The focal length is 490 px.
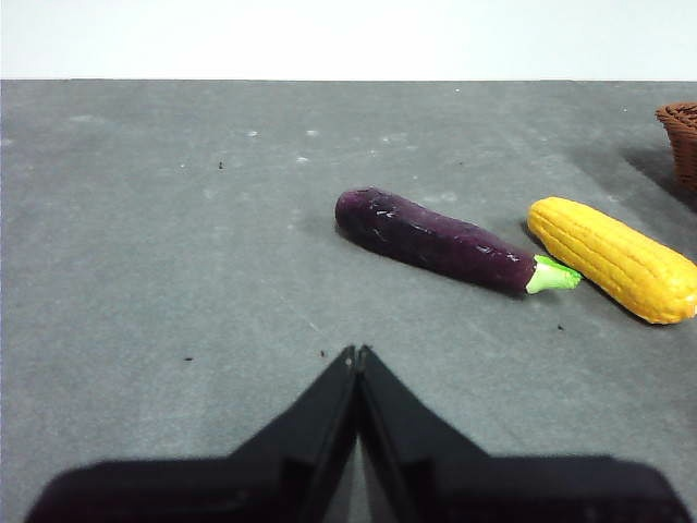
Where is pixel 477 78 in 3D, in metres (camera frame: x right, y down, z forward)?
(0.181, -0.275, 0.746)

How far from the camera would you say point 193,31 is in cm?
64.6

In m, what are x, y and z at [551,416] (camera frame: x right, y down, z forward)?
(0.097, 0.077, 0.247)

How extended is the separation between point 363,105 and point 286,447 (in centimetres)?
59.0

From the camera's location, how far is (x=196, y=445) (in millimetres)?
224

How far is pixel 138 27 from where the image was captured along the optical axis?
63.4 cm

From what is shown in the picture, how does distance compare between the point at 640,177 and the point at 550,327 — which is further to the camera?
the point at 640,177

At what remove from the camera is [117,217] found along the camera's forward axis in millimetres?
379

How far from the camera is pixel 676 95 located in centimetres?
73.0

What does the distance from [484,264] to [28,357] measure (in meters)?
0.264

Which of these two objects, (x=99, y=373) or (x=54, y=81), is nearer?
(x=99, y=373)

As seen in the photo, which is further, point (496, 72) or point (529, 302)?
point (496, 72)

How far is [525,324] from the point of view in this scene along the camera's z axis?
11.97 inches

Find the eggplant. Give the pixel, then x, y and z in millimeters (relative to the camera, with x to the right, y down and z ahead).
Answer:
(437,240), at (53, -15, 328)

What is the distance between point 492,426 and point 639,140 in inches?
18.69

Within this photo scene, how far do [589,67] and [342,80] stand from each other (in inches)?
15.15

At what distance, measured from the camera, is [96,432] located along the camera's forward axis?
0.746 feet

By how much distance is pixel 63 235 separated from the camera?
13.97 inches
